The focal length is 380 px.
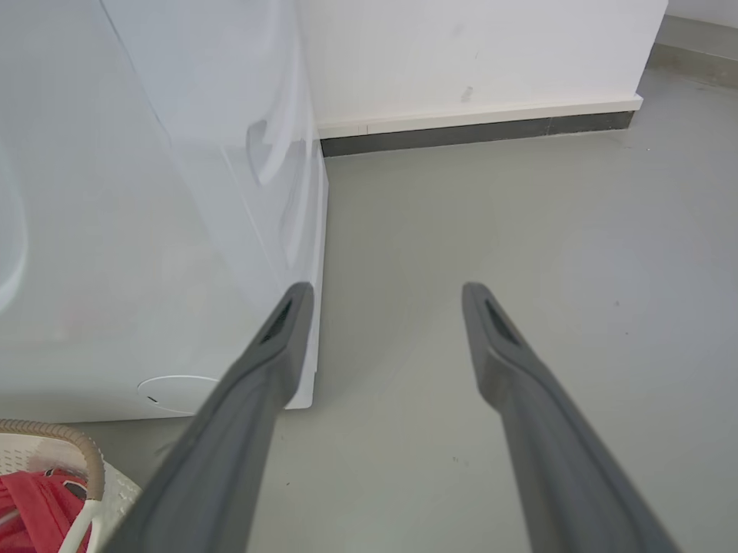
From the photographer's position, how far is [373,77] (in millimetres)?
761

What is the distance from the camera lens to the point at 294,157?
499 millimetres

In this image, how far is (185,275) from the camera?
0.27 meters

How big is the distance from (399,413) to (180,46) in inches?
16.84

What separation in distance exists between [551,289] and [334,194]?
461 mm

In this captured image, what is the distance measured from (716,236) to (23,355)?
0.94 metres

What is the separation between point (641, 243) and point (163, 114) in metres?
0.70

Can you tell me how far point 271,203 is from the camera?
1.220 ft

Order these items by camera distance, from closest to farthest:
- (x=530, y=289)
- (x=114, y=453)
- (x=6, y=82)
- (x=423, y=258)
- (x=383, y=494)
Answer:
1. (x=6, y=82)
2. (x=383, y=494)
3. (x=114, y=453)
4. (x=530, y=289)
5. (x=423, y=258)

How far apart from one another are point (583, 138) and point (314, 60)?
1.985 feet

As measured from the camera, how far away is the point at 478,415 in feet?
1.52

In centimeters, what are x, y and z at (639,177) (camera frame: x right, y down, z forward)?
(53.6, -19.6, 71.7)

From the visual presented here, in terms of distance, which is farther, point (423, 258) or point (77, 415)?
point (423, 258)

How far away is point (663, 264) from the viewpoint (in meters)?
0.58

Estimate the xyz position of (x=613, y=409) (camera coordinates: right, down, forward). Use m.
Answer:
(0.298, 0.163, 0.446)

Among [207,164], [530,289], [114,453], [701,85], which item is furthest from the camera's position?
[701,85]

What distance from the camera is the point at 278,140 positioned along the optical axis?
421 mm

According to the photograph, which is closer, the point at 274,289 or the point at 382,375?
the point at 274,289

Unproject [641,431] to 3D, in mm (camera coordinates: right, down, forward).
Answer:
(320, 182, 426)

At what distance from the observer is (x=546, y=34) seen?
68.2 centimetres

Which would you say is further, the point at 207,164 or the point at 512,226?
the point at 512,226

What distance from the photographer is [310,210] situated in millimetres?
579

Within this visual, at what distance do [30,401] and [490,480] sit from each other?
0.52m
